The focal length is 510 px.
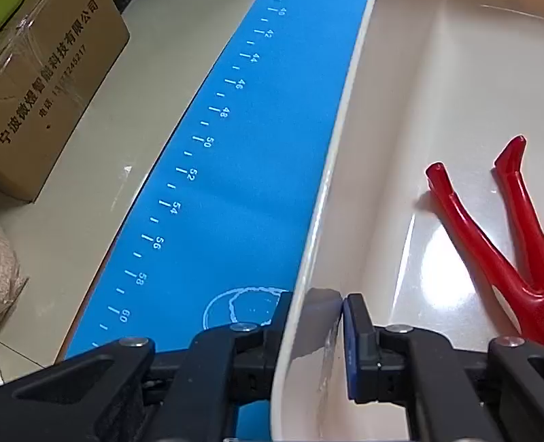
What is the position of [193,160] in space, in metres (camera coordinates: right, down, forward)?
(-0.038, -0.029, 0.243)

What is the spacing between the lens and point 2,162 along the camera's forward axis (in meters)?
0.691

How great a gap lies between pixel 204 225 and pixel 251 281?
35mm

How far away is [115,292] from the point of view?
22.4 centimetres

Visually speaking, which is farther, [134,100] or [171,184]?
[134,100]

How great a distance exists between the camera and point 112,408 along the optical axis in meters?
0.071

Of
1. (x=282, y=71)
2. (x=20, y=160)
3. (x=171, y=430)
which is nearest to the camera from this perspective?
(x=171, y=430)

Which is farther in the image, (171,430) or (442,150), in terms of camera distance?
(442,150)

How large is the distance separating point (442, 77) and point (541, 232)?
96 millimetres

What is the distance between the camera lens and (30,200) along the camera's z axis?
0.786 m

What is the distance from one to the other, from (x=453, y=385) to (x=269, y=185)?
0.169 m

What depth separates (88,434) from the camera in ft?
0.207

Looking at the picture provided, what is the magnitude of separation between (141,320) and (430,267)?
12.7cm

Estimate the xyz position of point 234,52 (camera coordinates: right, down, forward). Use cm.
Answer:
(-2.2, -9.2, 26.7)

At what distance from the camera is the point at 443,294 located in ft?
0.655

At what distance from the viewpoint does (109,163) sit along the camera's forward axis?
0.789 metres

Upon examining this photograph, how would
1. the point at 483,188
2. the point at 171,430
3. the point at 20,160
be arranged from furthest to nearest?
1. the point at 20,160
2. the point at 483,188
3. the point at 171,430

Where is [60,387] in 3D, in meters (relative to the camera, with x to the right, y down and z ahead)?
(-0.036, 0.028, 0.078)

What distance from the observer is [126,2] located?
0.931 meters

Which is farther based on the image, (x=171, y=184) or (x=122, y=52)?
(x=122, y=52)

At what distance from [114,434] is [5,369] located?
0.755 m

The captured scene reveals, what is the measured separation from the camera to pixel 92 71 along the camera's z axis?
0.820 metres

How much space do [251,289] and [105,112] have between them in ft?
2.339
